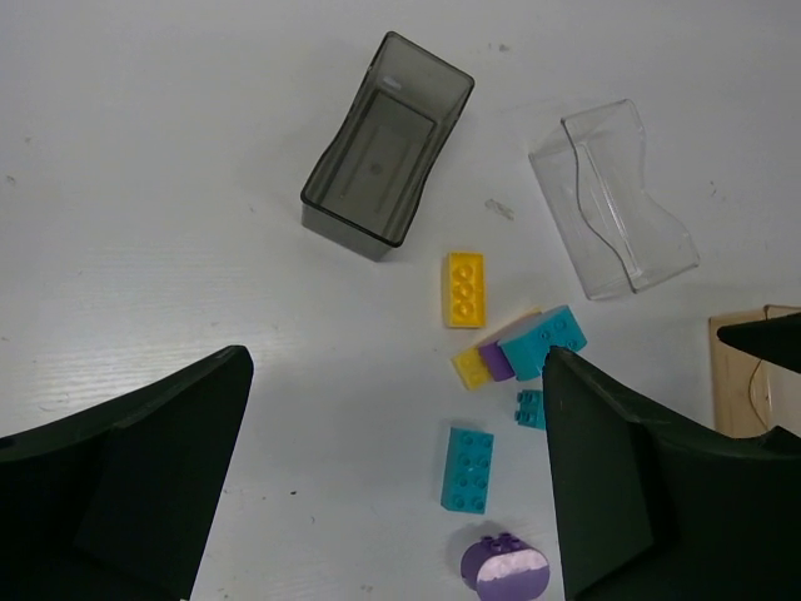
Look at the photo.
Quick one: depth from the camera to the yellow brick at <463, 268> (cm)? It's about 41.6 centimetres away.
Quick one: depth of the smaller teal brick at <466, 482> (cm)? It's about 38.7 centimetres away.
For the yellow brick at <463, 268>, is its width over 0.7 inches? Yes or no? yes
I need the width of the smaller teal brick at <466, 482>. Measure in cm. Somewhere near 3.4 centimetres.
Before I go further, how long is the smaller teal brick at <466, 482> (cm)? 6.1 centimetres.
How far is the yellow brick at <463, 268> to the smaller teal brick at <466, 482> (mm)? I get 173 millimetres.
